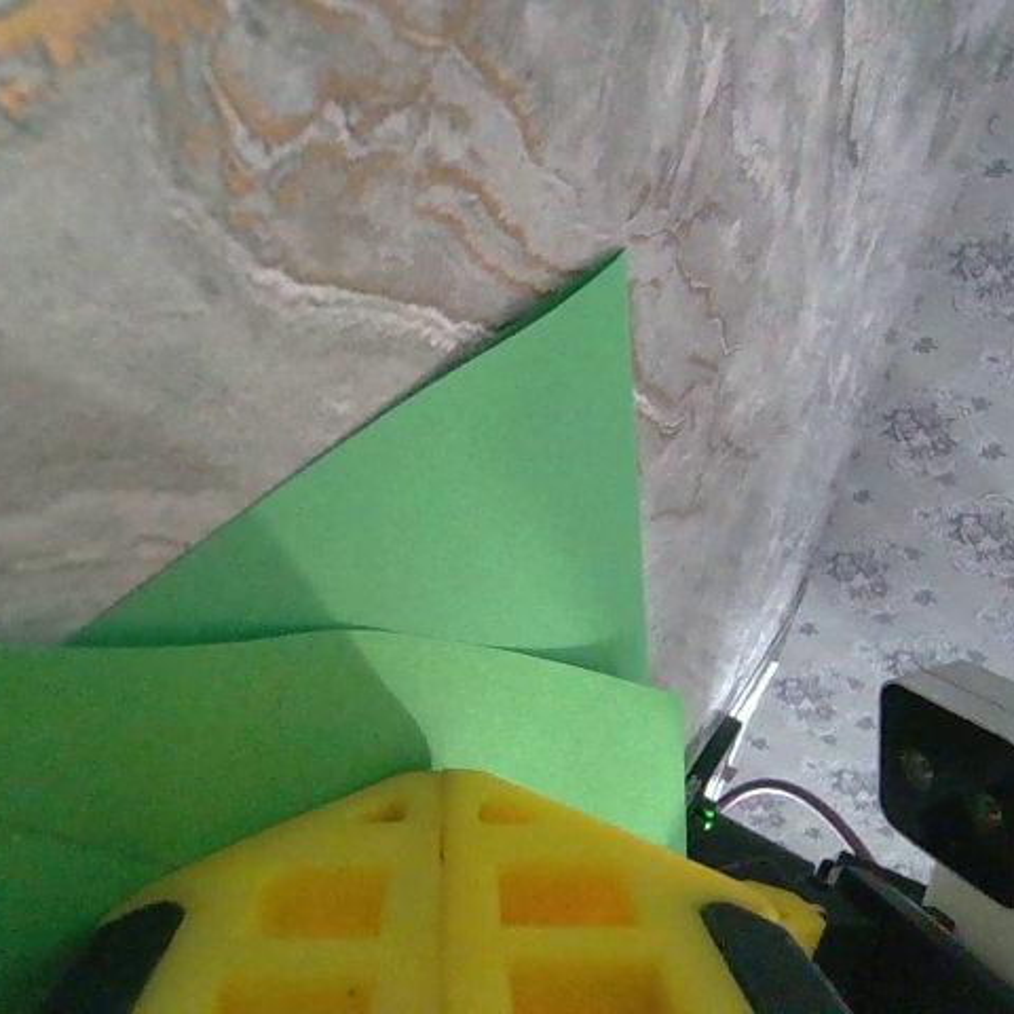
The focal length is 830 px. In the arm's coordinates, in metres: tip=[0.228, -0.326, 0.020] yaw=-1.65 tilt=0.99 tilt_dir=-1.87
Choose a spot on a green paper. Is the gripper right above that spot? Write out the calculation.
Green paper: pixel (472, 518)
Where the gripper would land: (378, 785)
Gap right in the image ≈ 0.012 m
Gap up in the image ≈ 0.033 m
Image right, in the arm's axes = (cos(yaw), sin(yaw)) = (cos(-1.65), sin(-1.65)) = (-0.079, -0.997)
Image up, in the arm's axes = (-sin(yaw), cos(yaw)) = (0.997, -0.079)
Move = gap right × image right + gap up × image up = 0.012 × (-0.079, -0.997) + 0.033 × (0.997, -0.079) = (0.032, -0.015) m
New position = tip + move = (0.228, -0.326) + (0.032, -0.015) = (0.260, -0.341) m
Distance to move = √(0.032² + (-0.015)²) = 0.035 m
Lined up (within 0.02 m)? 0.035 ≥ 0.02, so no
